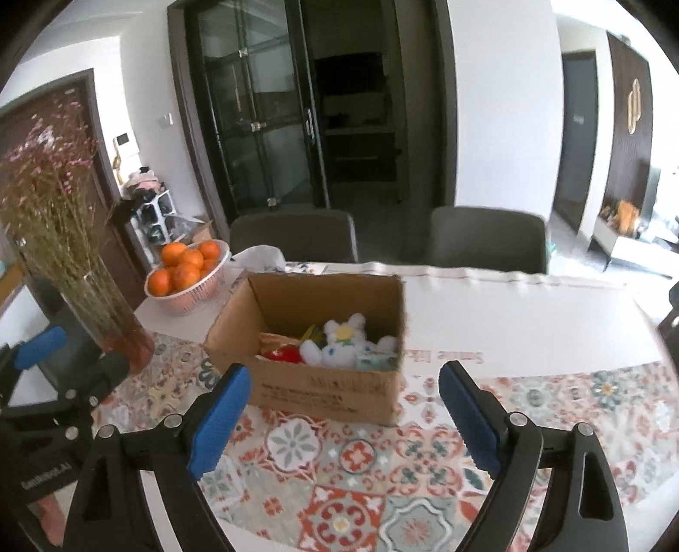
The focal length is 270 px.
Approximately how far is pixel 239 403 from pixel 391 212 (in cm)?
256.3

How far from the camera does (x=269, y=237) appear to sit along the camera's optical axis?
70.2cm

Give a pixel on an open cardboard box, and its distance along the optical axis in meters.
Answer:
(322, 396), 0.290 meters

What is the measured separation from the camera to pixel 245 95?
125.0 cm

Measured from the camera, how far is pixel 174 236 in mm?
1618

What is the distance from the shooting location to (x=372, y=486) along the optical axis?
0.257 metres

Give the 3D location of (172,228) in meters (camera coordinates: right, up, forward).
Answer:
(-1.203, 0.358, 1.626)

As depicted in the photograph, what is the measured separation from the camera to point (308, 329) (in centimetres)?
43.1

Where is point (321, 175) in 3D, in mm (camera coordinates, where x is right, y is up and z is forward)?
(-107, 583, 1472)

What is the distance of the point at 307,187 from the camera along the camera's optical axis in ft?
5.113

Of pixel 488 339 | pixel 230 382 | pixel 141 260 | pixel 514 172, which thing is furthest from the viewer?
pixel 141 260

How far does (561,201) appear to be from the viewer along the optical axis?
8.230 ft

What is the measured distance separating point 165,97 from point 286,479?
2009 millimetres

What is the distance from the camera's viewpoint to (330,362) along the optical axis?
1.139ft

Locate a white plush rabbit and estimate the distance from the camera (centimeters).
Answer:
(342, 346), 35.3 centimeters

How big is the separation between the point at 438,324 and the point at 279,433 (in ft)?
1.098

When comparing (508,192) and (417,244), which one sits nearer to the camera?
(508,192)

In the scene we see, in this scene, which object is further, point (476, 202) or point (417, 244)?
point (417, 244)

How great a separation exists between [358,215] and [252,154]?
128.8cm

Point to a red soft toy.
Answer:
(288, 355)
